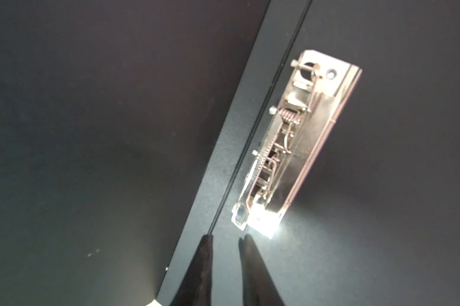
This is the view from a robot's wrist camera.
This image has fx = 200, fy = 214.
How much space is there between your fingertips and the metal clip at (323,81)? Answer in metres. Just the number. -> 0.09
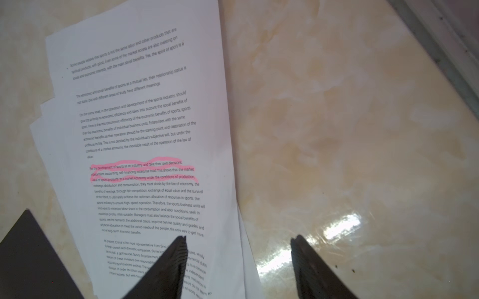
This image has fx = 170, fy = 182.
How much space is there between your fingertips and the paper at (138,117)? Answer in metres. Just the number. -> 0.15
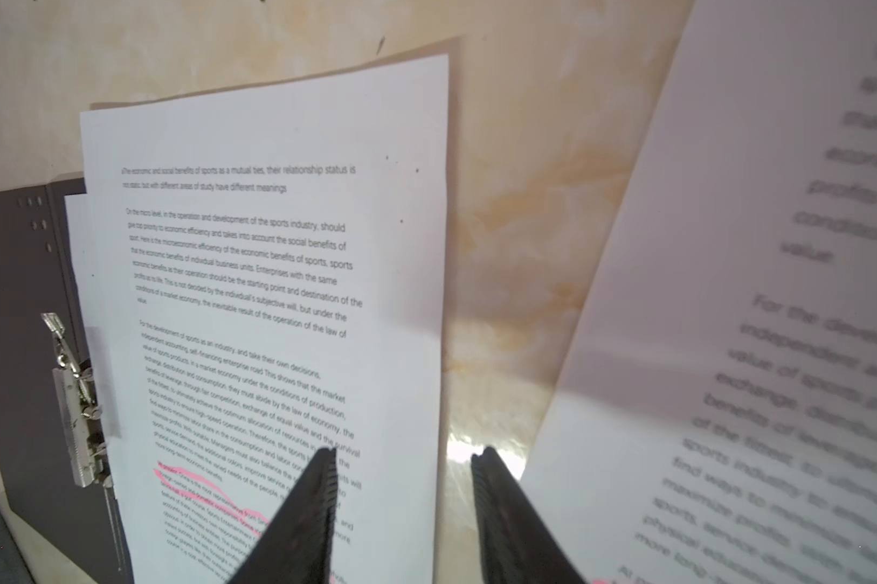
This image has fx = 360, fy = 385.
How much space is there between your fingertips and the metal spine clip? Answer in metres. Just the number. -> 0.23
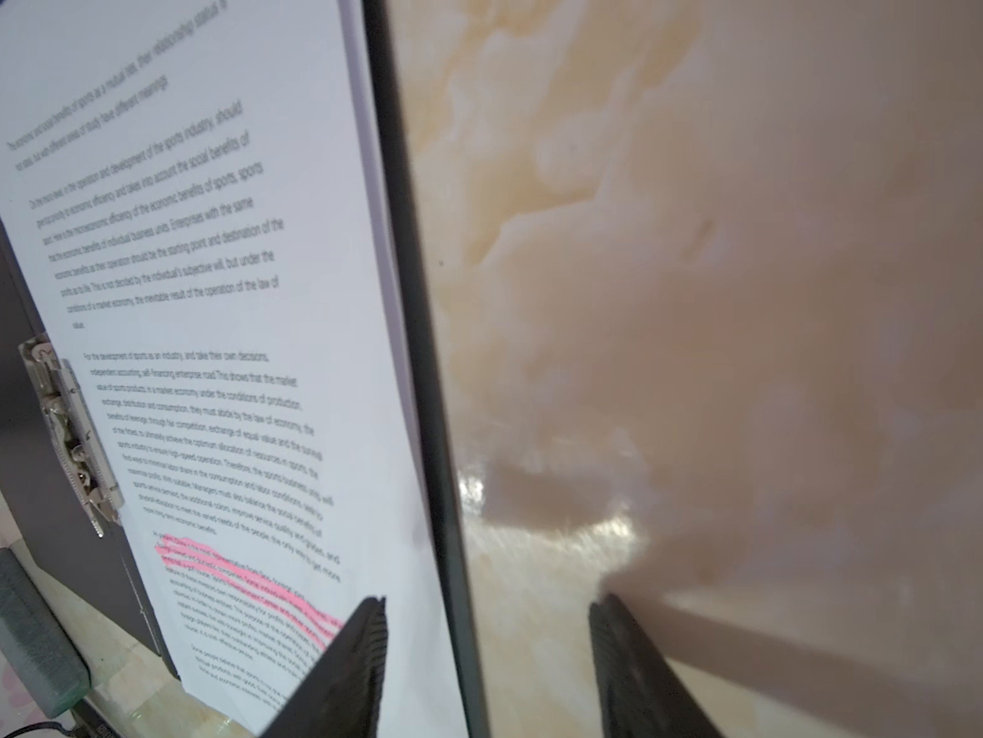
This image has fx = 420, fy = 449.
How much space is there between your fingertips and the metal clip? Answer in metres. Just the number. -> 0.23
